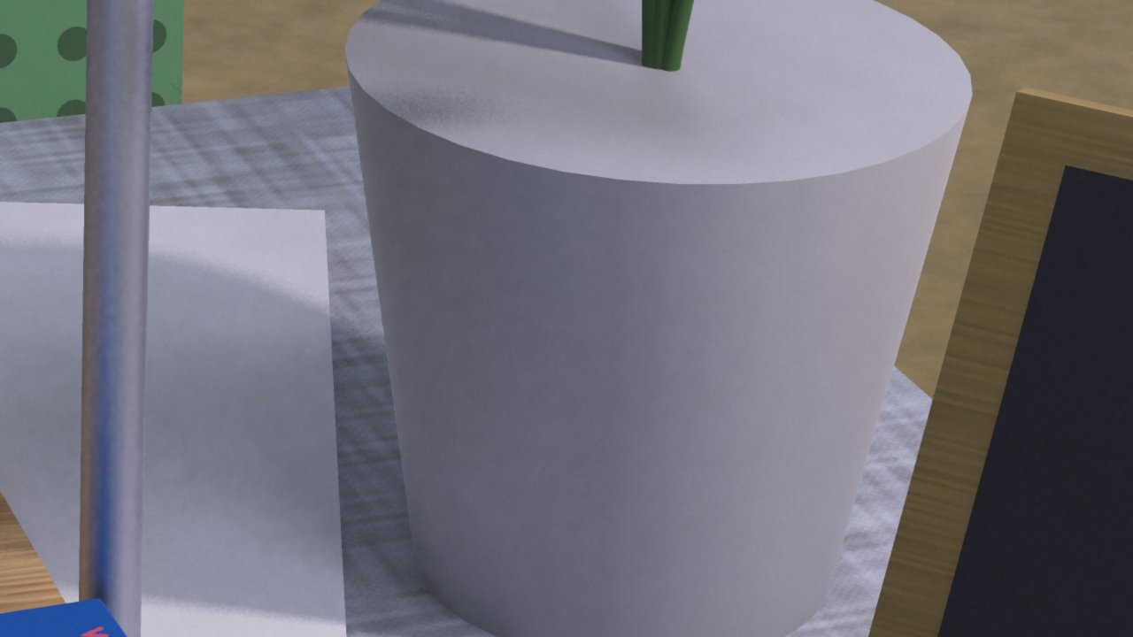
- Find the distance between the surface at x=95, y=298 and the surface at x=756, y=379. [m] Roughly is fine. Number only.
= 0.12
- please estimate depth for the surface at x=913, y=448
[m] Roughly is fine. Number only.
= 0.89
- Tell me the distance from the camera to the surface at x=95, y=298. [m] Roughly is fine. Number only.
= 0.73
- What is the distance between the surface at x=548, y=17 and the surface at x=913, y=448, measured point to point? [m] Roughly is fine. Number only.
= 0.14
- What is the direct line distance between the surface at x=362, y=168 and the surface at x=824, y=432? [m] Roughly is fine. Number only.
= 0.10
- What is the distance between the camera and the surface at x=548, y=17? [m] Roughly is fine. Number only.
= 0.81
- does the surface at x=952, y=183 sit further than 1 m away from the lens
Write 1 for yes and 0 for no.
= 1
